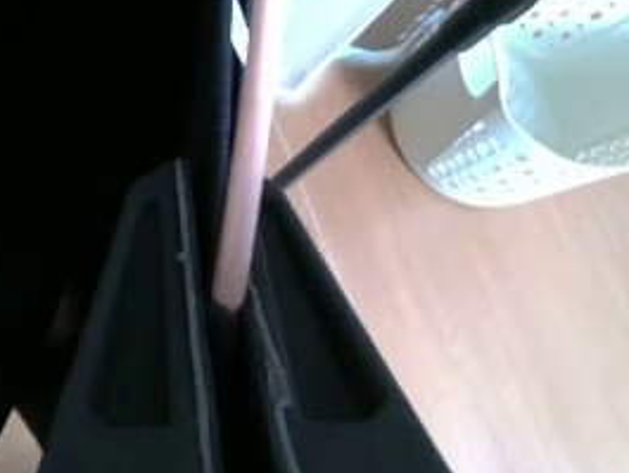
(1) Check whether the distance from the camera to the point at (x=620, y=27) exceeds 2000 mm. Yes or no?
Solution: no
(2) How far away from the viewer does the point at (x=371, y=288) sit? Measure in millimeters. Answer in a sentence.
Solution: The point at (x=371, y=288) sits 1336 mm from the camera.
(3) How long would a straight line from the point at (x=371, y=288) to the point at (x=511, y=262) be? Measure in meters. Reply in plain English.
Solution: Straight-line distance, the point at (x=371, y=288) to the point at (x=511, y=262): 0.267 m.
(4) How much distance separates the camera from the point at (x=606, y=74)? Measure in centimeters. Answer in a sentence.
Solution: The distance from the camera to the point at (x=606, y=74) is 142.3 cm.
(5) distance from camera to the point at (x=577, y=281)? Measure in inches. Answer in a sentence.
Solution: From where the picture was taken, the point at (x=577, y=281) is about 57.9 in away.
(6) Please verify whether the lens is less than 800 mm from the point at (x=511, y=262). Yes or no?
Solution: no
